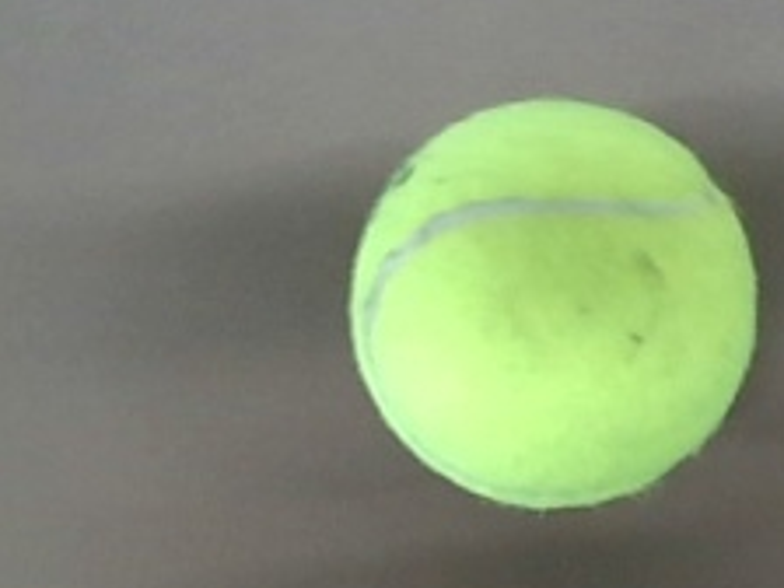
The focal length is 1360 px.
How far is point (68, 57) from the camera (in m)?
0.229
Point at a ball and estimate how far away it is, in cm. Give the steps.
Location: (558, 267)
Edges: (553, 99), (553, 509)
Apparent span = 509 - 99 = 410 px
Actual span ≈ 6.2 cm
Distance from the camera = focal length * actual span / apparent span = 1360 * 6.2 / 410 = 20.6 cm
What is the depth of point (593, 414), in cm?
19.3
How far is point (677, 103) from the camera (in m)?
0.228
